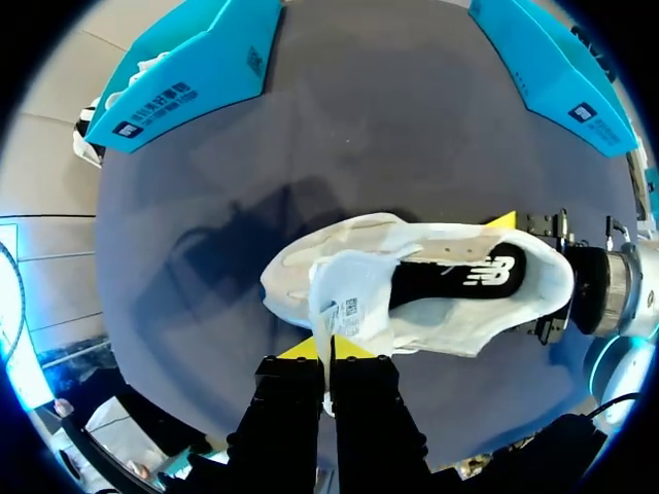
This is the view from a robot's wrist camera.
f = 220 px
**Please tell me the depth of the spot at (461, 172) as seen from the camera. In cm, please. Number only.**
20.4

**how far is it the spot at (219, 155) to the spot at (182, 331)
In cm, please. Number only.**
28.3

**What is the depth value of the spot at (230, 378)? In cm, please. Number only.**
27.5

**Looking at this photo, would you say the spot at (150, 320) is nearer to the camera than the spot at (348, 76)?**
nope

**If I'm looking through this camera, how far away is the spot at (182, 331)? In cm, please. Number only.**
28.6

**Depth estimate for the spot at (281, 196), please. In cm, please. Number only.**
24.2

